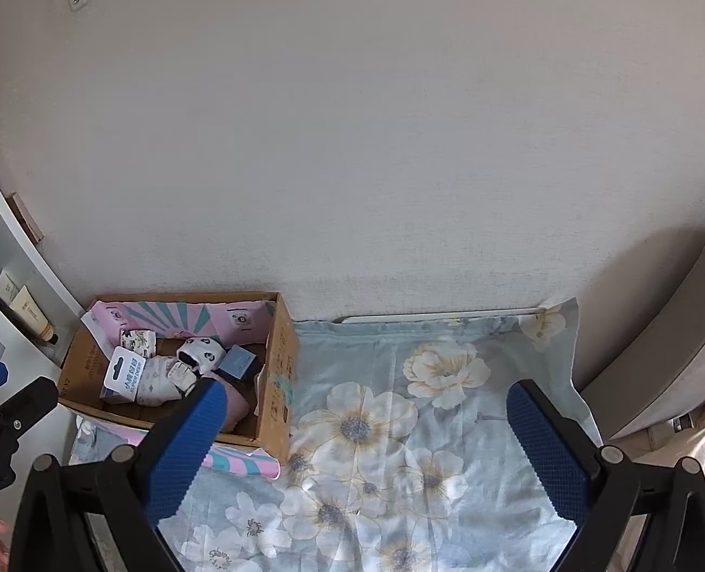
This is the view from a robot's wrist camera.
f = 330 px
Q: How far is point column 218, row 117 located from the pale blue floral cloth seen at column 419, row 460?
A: 37.9 centimeters.
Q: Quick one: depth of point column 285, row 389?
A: 34.2 centimeters.
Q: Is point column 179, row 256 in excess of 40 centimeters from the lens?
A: No.
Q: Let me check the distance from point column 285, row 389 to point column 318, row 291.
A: 11.1 centimeters.
